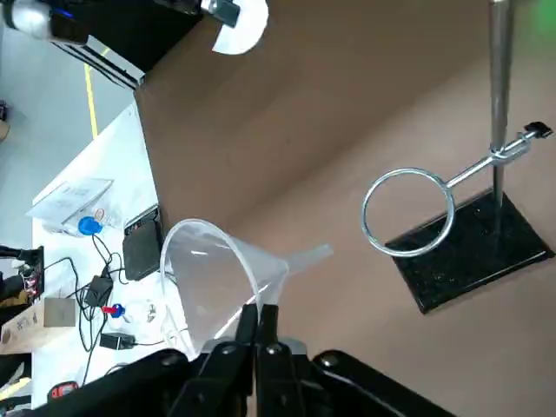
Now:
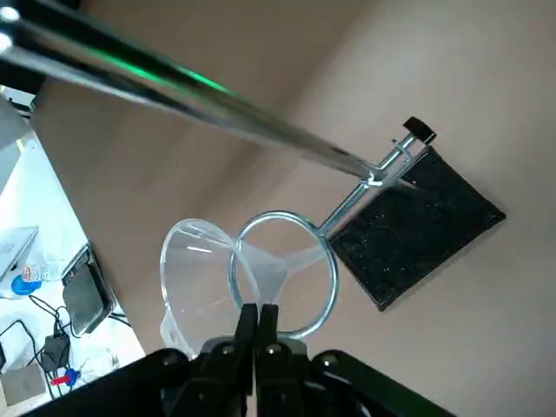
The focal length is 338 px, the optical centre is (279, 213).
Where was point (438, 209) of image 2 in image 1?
[495, 236]
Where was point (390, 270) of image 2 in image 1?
[441, 279]
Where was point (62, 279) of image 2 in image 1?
[125, 229]
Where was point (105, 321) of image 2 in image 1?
[152, 275]
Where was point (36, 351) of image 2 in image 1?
[78, 288]
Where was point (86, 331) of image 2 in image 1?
[135, 278]
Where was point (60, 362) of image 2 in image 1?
[99, 302]
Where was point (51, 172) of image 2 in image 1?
[141, 137]
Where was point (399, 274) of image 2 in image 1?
[448, 283]
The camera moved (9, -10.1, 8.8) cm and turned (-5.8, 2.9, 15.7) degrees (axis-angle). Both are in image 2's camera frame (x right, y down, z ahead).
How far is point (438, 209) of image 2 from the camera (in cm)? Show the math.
In image 1: (495, 236)
Lens distortion: small
With the camera's turn undone = (495, 236) rotated by (5.8, -2.9, -15.7) degrees = (467, 146)
Shift in y = 146 - 209 = -63 px
Pixels from centre = 146 - 213 = -67 px
Depth = (focal length * move down - pixels from centre * move ahead) / shift = (338 * (-10.1) - (-67) * 8.8) / (-63) = (-3413.8 - (-589.6)) / (-63) = -2824.2 / (-63) = 44.8 cm
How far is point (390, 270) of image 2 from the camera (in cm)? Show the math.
In image 1: (441, 279)
Lens distortion: small
With the camera's turn undone = (441, 279) rotated by (5.8, -2.9, -15.7) degrees = (426, 201)
Shift in y = 201 - 270 = -69 px
Pixels from centre = 201 - 213 = -12 px
Depth = (focal length * move down - pixels from centre * move ahead) / shift = (338 * (-10.1) - (-12) * 8.8) / (-69) = (-3413.8 - (-105.6)) / (-69) = -3308.2 / (-69) = 47.9 cm
